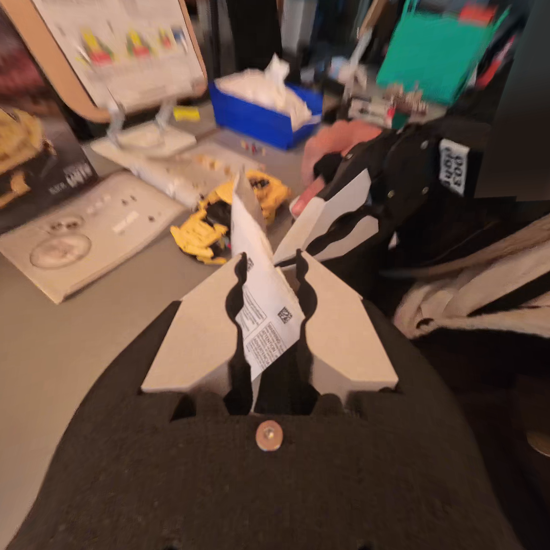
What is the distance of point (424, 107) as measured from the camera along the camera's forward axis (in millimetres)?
1111

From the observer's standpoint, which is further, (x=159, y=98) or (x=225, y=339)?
(x=159, y=98)

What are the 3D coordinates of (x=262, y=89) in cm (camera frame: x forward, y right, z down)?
(69.7, -3.9, -55.9)

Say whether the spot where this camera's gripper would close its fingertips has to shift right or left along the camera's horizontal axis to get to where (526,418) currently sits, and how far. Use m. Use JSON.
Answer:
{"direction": "right", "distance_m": 0.214}

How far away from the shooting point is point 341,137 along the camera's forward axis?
0.213 m

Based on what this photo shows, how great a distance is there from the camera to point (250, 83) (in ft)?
2.303

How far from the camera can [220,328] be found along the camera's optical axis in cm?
8.1

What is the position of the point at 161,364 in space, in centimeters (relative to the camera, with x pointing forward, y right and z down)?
(6.8, -3.4, 2.7)

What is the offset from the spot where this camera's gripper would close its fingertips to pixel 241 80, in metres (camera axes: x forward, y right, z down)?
(0.551, -0.102, -0.579)

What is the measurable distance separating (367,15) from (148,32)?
1296 mm

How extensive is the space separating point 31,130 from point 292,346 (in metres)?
0.558

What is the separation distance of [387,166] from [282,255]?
10.6cm

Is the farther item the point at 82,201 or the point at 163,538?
the point at 82,201

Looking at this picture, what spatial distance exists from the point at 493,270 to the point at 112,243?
1.875 feet

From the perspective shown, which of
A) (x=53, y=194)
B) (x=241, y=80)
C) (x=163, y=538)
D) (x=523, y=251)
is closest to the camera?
(x=163, y=538)

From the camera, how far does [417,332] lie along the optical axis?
35.9 cm

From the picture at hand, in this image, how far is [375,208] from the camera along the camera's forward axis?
205mm

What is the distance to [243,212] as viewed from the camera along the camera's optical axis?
0.197 metres

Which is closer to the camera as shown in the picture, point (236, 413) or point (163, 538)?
point (163, 538)

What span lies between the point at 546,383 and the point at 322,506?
0.289 metres

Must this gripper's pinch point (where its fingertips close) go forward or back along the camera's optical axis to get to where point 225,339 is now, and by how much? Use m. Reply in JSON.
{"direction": "back", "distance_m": 0.076}

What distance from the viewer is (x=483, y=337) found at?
0.869 ft

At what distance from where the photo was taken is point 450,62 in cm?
104.1

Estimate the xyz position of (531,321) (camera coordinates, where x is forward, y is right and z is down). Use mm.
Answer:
(219, 243, 44)

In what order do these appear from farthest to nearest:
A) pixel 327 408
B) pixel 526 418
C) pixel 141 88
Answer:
pixel 141 88, pixel 526 418, pixel 327 408

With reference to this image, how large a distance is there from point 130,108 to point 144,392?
597 millimetres

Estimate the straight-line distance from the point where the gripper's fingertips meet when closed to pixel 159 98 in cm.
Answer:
56.3
